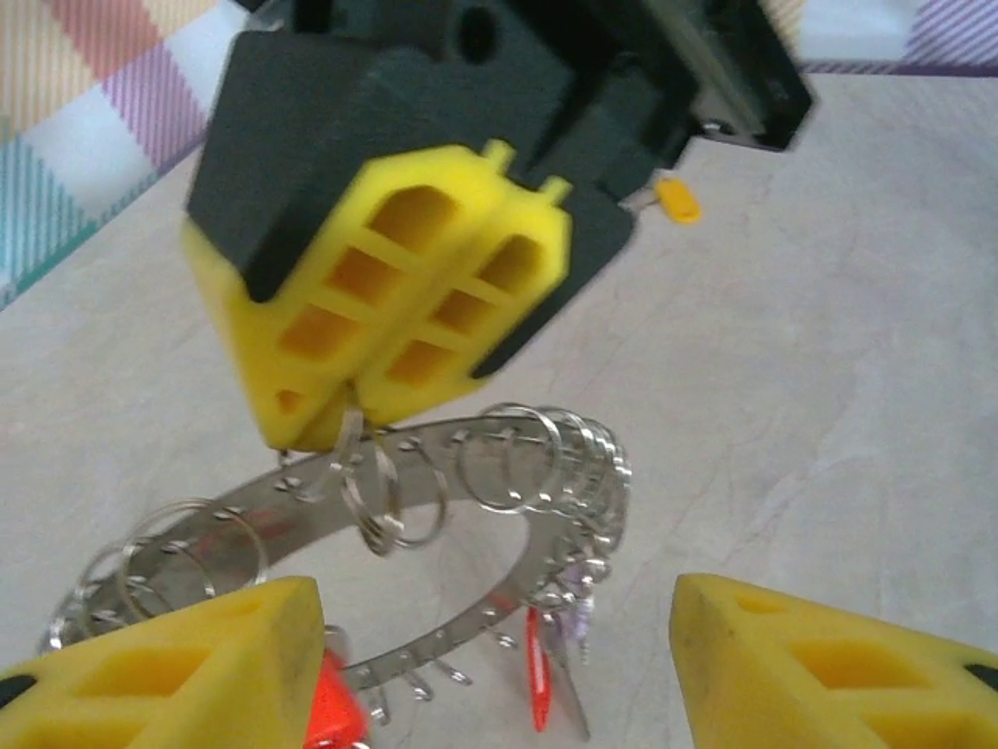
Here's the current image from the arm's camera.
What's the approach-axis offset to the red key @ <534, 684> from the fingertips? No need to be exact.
Roughly 9 centimeters ahead of the tips.

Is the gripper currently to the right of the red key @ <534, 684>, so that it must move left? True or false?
false

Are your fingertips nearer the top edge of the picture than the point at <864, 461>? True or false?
False.

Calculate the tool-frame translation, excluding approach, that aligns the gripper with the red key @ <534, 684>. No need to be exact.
Move 2 centimeters to the right and 14 centimeters down.

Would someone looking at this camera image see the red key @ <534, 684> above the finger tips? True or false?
False.

